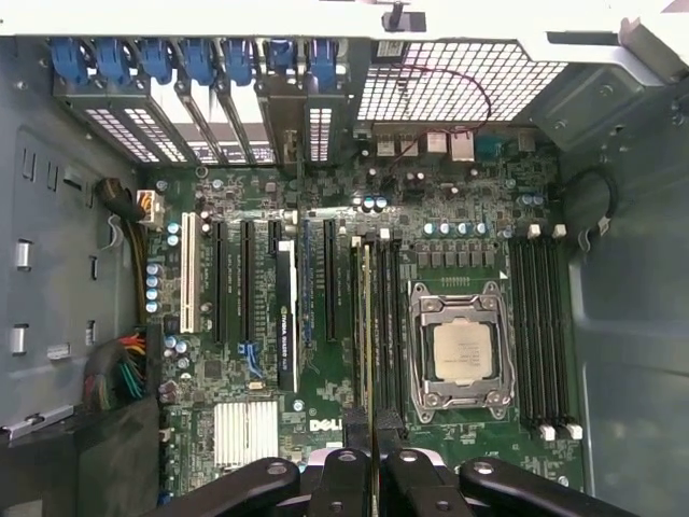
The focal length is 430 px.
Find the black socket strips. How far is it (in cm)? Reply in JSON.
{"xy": [379, 324], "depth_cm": 31.7}
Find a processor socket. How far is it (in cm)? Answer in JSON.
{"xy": [463, 349], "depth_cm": 31.4}
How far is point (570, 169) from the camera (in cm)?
32.5
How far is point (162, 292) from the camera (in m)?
0.309
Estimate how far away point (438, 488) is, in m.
0.096
